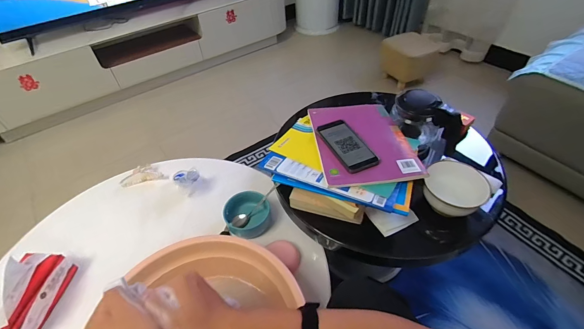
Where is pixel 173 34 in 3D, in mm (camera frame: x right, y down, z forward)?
(-769, -838, 1904)

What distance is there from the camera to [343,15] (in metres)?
2.58

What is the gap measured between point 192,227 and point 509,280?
42.25 inches

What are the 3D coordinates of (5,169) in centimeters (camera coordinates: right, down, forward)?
(-166.8, 2.7, 173.1)

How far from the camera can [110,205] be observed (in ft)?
2.69

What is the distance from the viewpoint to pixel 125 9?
1.81 m

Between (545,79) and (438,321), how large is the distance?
37.42 inches

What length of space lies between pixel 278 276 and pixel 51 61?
5.887ft

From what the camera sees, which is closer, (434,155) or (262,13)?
(434,155)

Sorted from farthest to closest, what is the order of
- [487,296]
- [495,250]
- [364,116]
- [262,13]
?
[262,13] > [495,250] > [487,296] > [364,116]

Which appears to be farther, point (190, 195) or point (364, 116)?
point (190, 195)

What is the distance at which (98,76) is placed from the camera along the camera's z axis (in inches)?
68.85

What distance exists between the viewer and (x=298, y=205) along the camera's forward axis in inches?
26.48

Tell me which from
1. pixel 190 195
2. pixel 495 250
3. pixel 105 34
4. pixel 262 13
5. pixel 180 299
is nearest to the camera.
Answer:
pixel 180 299

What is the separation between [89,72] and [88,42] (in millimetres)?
165

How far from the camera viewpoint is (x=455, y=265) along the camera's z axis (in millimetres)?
1087

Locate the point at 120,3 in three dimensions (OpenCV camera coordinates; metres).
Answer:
(-1.027, -0.960, 1.756)

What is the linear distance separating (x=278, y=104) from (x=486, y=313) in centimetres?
180.2

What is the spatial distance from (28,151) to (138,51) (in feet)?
2.93

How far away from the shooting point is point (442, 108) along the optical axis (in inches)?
28.51

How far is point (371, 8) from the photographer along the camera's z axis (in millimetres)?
2340

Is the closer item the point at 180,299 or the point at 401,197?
the point at 180,299

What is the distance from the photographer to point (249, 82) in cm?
206.8
